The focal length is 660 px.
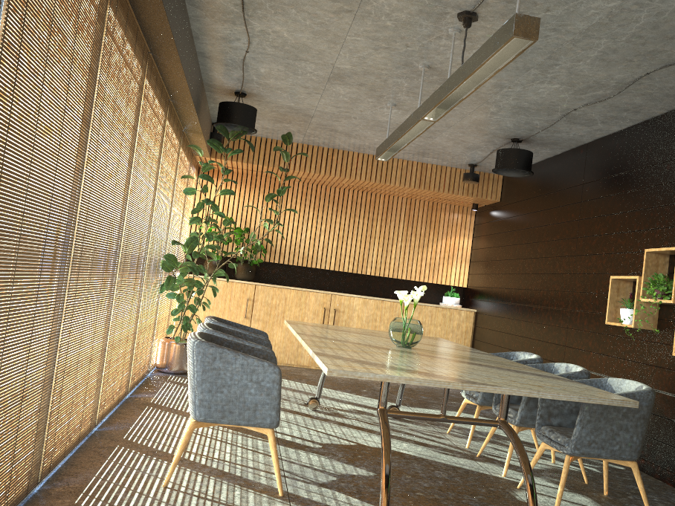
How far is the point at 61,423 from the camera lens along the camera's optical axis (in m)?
4.13

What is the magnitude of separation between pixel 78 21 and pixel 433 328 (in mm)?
8456

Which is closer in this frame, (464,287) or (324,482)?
(324,482)

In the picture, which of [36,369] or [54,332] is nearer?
[36,369]

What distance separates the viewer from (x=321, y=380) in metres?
7.08

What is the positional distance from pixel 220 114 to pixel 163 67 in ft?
6.35

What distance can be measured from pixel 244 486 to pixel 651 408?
9.39ft

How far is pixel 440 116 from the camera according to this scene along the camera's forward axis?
5497mm

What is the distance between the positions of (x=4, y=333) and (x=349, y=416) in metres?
4.66

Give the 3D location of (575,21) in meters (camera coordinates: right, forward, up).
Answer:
(1.73, 4.78, 1.68)

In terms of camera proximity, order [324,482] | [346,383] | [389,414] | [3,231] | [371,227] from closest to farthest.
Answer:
[3,231] → [389,414] → [324,482] → [346,383] → [371,227]

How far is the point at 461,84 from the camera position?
462 centimetres

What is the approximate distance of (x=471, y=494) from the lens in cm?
473

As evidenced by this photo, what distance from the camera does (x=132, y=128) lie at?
516 centimetres

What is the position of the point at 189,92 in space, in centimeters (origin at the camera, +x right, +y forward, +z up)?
(-144, 647, 157)

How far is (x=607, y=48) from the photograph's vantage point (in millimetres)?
5170

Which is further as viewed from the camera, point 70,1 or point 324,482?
point 324,482

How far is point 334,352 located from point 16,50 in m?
2.60

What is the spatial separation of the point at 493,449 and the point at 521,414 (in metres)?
1.11

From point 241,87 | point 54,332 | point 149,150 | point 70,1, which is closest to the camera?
point 70,1

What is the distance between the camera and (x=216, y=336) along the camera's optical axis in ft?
15.5

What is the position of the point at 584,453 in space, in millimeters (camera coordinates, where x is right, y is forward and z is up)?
(1702, 4498, -1382)

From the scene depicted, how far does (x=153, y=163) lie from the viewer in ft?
20.8
